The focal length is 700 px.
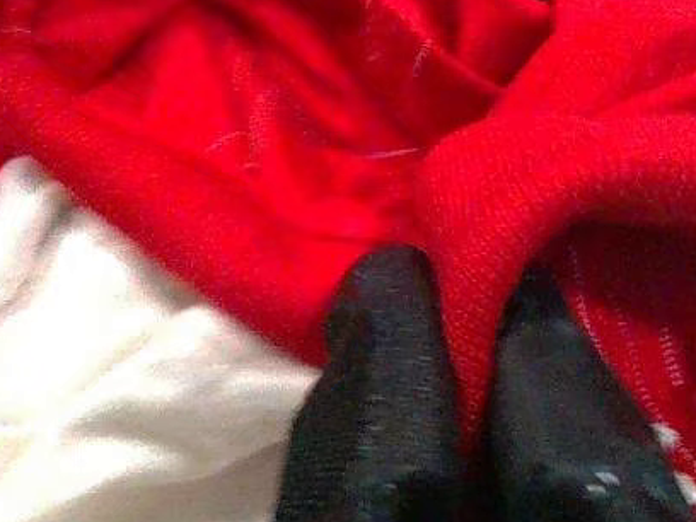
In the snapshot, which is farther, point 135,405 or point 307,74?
point 307,74

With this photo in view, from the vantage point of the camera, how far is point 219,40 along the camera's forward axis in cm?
15.3

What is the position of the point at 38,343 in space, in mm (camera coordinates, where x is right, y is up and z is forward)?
(-52, -14, 120)

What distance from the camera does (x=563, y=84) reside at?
9.8cm

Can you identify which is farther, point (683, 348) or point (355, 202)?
point (355, 202)

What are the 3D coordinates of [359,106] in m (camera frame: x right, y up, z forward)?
(0.003, 0.034, 0.153)

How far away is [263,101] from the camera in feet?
0.48

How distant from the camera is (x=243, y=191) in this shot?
0.416 feet

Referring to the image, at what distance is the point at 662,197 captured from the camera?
0.07m

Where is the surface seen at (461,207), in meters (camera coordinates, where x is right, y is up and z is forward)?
(0.012, 0.006, 0.073)

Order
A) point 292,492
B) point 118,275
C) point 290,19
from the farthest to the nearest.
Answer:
point 290,19 > point 118,275 > point 292,492

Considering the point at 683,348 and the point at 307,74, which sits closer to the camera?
the point at 683,348

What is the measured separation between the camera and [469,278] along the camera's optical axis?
0.224ft

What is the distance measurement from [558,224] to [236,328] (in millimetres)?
52

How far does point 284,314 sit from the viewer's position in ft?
0.32

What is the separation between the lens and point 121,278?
0.12 metres

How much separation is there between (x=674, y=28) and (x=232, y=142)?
0.275 ft

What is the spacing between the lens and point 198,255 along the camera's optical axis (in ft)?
0.36

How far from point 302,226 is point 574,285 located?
5.8 cm

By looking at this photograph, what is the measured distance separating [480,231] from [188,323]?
0.05 meters

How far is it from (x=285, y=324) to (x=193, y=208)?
30 mm

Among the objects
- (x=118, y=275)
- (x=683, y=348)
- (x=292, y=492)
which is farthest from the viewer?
(x=118, y=275)

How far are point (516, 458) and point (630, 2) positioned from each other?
8.1 cm
